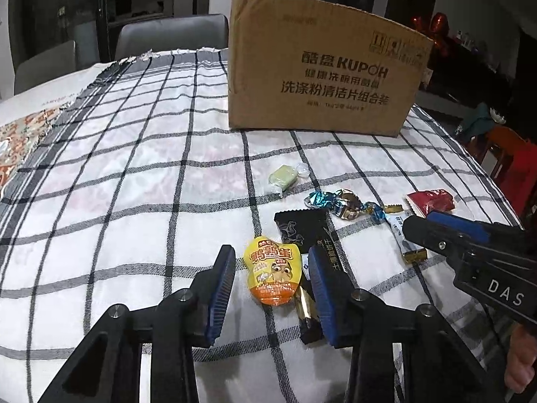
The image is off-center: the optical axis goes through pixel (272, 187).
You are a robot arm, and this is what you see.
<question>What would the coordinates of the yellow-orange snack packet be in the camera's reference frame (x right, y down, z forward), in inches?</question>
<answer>(0.1, 1.7, 5.1)</answer>
